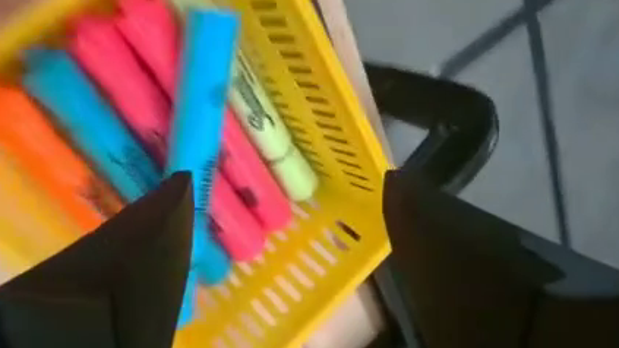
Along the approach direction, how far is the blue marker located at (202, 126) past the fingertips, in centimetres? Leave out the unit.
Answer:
5
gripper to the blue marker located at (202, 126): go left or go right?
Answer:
left
